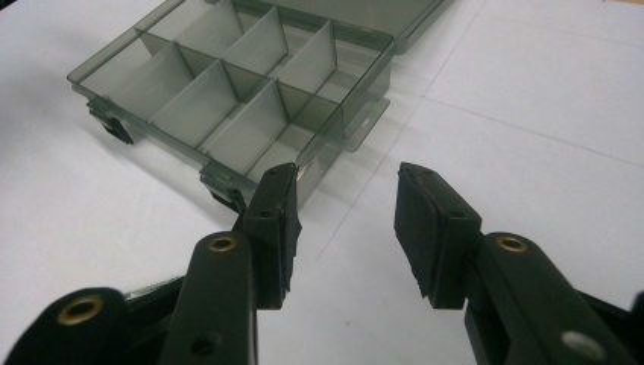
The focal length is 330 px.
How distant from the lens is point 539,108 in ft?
0.70

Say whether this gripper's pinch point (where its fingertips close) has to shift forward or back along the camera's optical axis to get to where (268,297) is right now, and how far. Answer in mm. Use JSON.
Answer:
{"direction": "back", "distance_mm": 33}

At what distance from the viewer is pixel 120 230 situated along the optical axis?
0.692ft

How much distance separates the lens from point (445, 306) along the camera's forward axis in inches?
3.18

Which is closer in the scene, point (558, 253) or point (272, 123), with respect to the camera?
point (558, 253)

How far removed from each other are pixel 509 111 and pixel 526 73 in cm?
3.9

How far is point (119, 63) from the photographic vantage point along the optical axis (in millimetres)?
253

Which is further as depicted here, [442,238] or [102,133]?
[102,133]

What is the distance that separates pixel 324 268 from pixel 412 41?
18.7 cm

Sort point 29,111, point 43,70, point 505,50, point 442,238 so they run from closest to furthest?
point 442,238
point 505,50
point 29,111
point 43,70

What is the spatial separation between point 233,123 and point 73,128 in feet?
0.57

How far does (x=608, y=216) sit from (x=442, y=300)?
0.502ft

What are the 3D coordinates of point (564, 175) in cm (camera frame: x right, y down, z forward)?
(13.9, -0.4, 18.7)

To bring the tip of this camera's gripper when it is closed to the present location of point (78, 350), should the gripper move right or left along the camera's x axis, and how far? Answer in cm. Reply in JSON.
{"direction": "left", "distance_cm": 4.5}

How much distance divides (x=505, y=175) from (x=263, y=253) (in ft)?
0.55

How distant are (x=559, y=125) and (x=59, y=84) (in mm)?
408

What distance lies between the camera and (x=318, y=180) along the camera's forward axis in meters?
0.20

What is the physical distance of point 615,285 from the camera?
0.16 metres

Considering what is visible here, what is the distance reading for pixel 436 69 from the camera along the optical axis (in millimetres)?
244

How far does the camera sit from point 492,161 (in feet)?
0.65

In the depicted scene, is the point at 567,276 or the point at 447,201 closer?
the point at 447,201

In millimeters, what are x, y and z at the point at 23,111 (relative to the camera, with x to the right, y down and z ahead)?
(-263, -62, 289)

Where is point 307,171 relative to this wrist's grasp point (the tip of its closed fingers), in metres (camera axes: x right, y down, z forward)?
(-0.016, -0.013, 0.069)

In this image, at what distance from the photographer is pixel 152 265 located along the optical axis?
0.639ft

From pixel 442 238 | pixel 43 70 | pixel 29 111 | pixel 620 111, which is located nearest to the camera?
pixel 442 238

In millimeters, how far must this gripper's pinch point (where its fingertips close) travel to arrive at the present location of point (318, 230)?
82

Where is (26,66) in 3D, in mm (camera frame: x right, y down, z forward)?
(-293, -115, 326)
